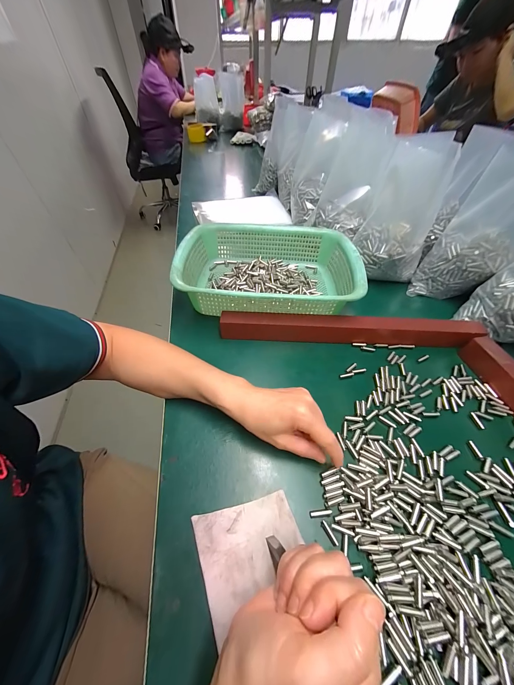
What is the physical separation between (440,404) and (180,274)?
0.40m

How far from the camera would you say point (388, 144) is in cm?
41.7

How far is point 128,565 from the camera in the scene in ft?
1.00

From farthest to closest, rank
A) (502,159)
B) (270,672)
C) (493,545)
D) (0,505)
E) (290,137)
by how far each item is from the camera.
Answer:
1. (290,137)
2. (502,159)
3. (493,545)
4. (0,505)
5. (270,672)

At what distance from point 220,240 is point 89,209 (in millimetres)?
2248

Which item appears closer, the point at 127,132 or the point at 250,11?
the point at 250,11

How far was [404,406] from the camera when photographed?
1.033 feet

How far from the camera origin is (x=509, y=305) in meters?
0.35

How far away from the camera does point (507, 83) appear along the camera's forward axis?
34.85 inches

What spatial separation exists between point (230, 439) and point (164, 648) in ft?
0.52

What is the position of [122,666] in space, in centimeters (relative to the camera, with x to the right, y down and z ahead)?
(-14.5, 34.9, 26.1)

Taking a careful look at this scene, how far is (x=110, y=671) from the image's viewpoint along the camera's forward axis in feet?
0.85

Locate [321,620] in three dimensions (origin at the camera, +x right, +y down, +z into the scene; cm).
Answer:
(3.4, 15.0, 13.0)

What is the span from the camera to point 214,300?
0.36 metres

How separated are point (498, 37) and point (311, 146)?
0.97 m

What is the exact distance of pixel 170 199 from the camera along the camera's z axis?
2.23 m

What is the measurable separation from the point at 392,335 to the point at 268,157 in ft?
2.20

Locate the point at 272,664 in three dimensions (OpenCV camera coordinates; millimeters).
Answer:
(8, 159, 119)

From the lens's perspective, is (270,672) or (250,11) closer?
(270,672)

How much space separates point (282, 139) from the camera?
0.66 m

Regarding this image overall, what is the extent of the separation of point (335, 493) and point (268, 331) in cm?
22.1

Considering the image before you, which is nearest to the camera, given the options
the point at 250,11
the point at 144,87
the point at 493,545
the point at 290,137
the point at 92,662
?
the point at 493,545

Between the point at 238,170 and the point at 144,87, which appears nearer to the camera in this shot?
the point at 238,170
